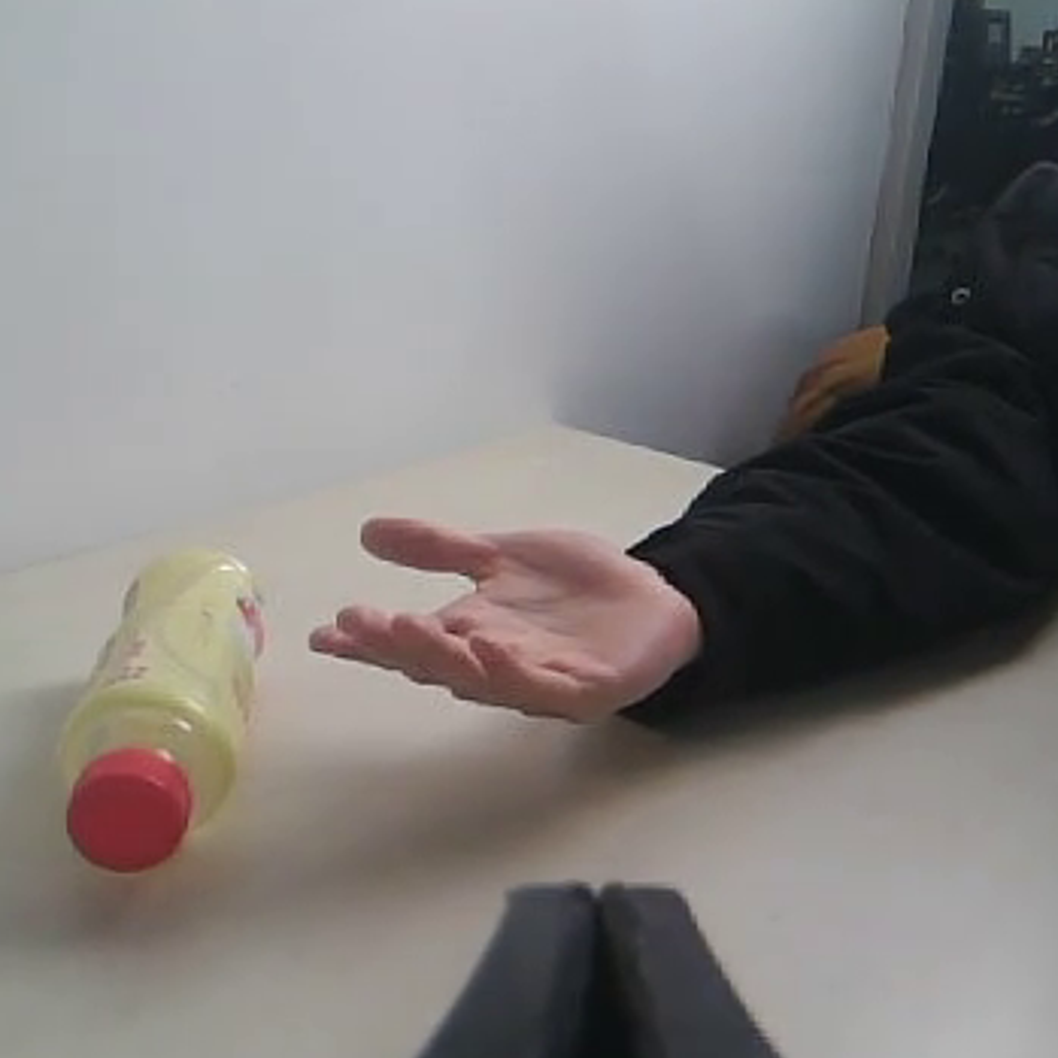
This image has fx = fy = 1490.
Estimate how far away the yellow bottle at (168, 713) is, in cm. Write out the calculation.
Real size ~ 6.2 cm
Edges: (82, 692), (246, 733)
Size in the image = sqrt((246 - 82)**2 + (733 - 692)**2) = 169 px
Depth = focal length * real size / size in the image = 1490 * 6.2 / 169 = 54.7 cm
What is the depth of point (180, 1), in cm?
78.3
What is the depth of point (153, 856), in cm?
52.4
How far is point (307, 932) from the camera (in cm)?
51.7
